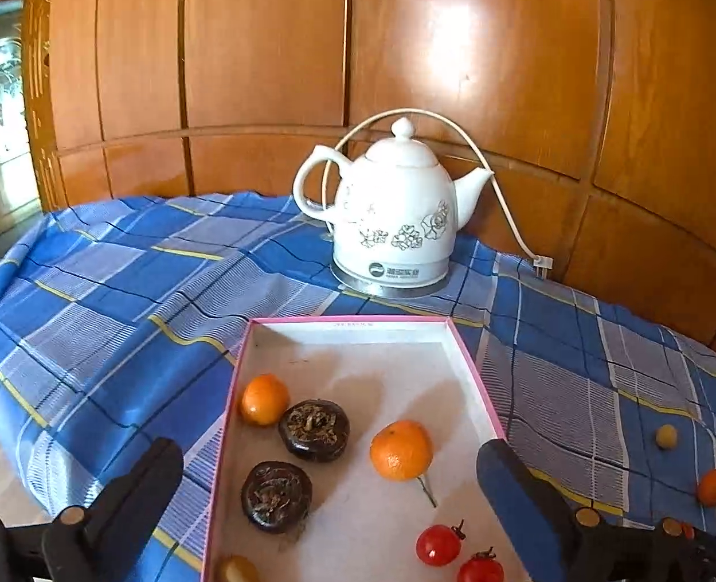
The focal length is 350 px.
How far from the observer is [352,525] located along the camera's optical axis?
0.178 meters

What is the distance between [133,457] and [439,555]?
8.01 inches

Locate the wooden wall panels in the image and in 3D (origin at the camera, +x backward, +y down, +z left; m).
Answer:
[447,52], at (-0.418, -0.353, -0.136)

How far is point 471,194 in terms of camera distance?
1.279ft

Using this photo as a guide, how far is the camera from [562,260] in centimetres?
49.8

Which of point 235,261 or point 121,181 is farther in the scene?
point 121,181

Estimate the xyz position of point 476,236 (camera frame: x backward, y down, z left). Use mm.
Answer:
(-544, -91, -192)

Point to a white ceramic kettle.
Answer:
[398,218]

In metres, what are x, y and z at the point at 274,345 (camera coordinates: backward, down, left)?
(-0.313, 0.049, 0.076)

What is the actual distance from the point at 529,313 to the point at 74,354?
523 millimetres

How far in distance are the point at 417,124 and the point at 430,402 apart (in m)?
0.414

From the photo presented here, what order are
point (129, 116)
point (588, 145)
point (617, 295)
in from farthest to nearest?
1. point (129, 116)
2. point (617, 295)
3. point (588, 145)

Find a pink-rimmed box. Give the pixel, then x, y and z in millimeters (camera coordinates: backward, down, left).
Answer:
(470, 364), at (-271, 58, -92)

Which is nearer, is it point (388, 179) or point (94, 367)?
point (94, 367)

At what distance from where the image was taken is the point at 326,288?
1.346 feet

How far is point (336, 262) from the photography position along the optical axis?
0.435m

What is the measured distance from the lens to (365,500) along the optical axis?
7.65 inches

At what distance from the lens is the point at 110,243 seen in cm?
51.7

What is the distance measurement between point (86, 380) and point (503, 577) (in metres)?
0.366

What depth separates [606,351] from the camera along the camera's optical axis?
355mm

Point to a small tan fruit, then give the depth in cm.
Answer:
(236,572), 12.7 cm
